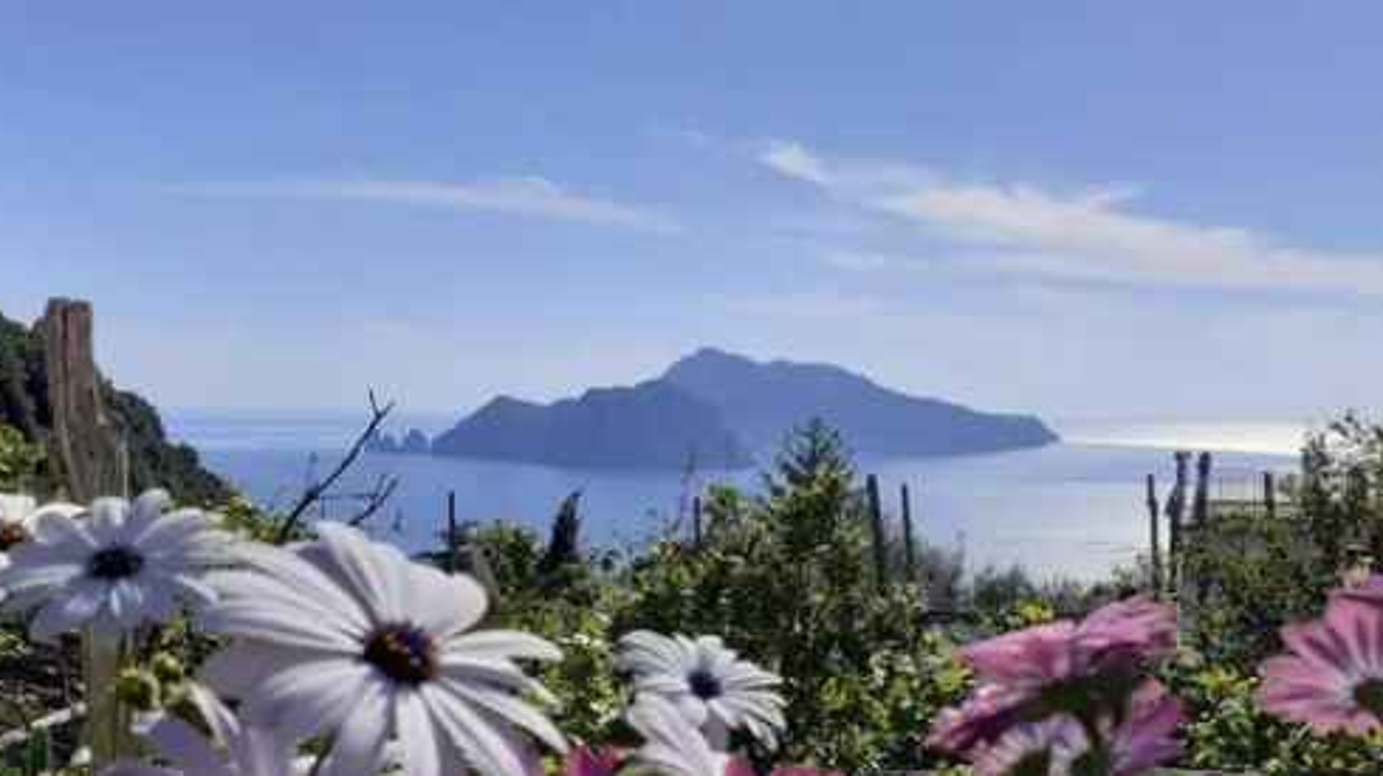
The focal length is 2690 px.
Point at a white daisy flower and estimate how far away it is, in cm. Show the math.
Pixel: (382, 664)
Edge pixels: (215, 577), (563, 749)
Size in pixels = sqrt((563 - 215)^2 + (749 - 577)^2) = 388 px
Physical size: about 7.8 cm
Distance from the camera = focal length * physical size / size in pixels = 2690 * 7.8 / 388 = 54.1 cm
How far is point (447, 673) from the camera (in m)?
0.54
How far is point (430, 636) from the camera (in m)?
0.55
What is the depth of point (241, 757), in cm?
56.2
